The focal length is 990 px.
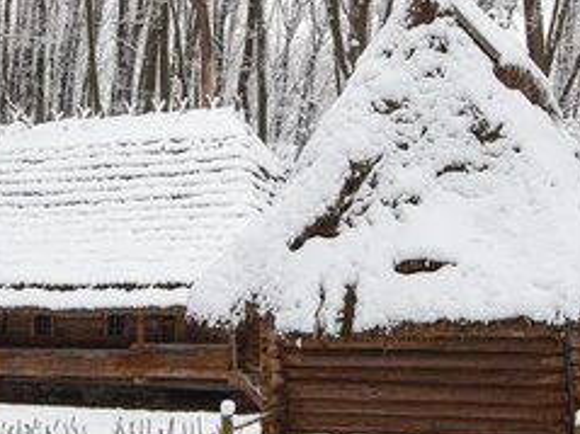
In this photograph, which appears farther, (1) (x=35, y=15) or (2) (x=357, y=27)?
(1) (x=35, y=15)

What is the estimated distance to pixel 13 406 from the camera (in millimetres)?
17267

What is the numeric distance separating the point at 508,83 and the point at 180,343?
7512 mm

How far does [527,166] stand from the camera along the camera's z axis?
11787 mm

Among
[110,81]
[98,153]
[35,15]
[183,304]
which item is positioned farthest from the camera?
[110,81]

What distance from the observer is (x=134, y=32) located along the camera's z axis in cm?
3647

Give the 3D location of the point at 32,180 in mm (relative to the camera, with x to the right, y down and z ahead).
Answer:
(-5153, -719, 19348)

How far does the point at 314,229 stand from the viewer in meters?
11.9

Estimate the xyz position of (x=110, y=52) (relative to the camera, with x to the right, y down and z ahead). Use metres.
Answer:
(-7.59, -6.98, 40.99)

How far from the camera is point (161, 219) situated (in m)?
17.4

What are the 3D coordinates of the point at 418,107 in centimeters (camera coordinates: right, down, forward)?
(155, -134, 1237)

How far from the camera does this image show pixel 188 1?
107 ft

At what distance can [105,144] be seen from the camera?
1951 cm

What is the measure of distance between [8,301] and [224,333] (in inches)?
148

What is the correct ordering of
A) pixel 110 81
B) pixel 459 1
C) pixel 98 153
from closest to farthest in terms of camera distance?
pixel 459 1 → pixel 98 153 → pixel 110 81

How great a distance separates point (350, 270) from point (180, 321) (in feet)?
21.5

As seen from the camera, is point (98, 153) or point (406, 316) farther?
point (98, 153)

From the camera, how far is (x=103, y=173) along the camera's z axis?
18.9 m

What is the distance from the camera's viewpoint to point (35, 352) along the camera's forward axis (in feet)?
57.4

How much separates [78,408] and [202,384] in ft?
7.54

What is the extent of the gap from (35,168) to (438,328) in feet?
36.7

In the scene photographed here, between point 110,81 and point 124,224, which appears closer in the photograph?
point 124,224

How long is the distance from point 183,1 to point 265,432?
22997 mm
